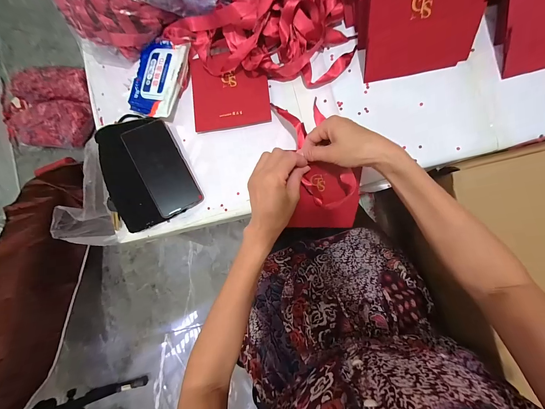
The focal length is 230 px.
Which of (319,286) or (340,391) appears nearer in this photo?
(340,391)

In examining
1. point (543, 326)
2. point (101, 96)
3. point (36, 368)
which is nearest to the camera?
point (543, 326)

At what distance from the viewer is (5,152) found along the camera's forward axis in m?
1.356

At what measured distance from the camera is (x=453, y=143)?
0.363m

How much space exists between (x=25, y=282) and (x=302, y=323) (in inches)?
56.08

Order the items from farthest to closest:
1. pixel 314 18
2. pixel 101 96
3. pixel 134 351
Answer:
pixel 134 351, pixel 101 96, pixel 314 18

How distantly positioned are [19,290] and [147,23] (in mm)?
1381

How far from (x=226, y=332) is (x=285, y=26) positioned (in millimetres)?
459

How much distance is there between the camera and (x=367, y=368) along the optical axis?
0.274 m

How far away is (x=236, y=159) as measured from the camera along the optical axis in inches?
16.31

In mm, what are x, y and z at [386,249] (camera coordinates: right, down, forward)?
(245, 96, 494)

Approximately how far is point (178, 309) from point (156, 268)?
0.267 m

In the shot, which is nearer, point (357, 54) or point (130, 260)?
point (357, 54)

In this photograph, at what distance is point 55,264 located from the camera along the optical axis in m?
1.211

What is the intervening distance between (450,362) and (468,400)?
68mm

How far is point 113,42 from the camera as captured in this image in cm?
41.4

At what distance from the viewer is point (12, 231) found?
1.132 metres

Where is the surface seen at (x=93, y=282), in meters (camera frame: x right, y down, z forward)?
(-1.066, 0.468, 1.371)

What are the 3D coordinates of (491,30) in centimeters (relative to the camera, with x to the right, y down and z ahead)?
(34.1, -27.0, 35.8)

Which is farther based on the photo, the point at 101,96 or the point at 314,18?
the point at 101,96

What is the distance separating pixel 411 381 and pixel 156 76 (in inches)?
22.73

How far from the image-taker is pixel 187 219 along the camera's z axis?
1.363 feet

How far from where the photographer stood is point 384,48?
351 mm
